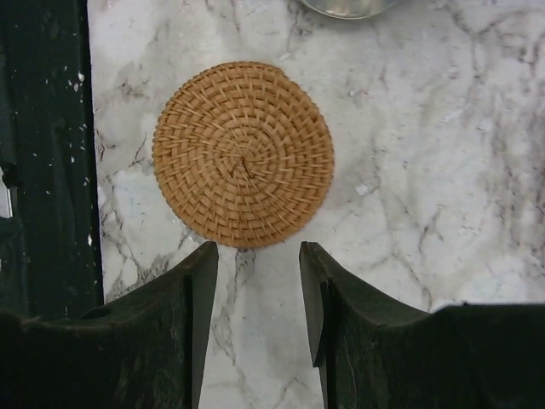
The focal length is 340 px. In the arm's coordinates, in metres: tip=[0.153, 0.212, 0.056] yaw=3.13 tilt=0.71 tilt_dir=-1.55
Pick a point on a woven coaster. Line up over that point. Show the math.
Woven coaster: at (243, 145)
Where the gripper would land: (262, 226)
Offset right in the image ≈ -0.011 m
Offset up in the image ≈ 0.045 m
Image right, in the arm's axes = (cos(yaw), sin(yaw)) = (cos(3.13), sin(3.13)) = (-1.000, 0.012)
Image up, in the arm's axes = (-sin(yaw), cos(yaw)) = (-0.012, -1.000)
Move = offset right × image right + offset up × image up = -0.011 × (-1.000, 0.012) + 0.045 × (-0.012, -1.000) = (0.010, -0.045) m
Goal = tip + move = (0.153, 0.212) + (0.010, -0.045) = (0.163, 0.167) m
Length of the move = √(0.010² + (-0.045)²) = 0.046 m
Lined up to begin with (within 0.02 m)? 0.046 ≥ 0.02, so no
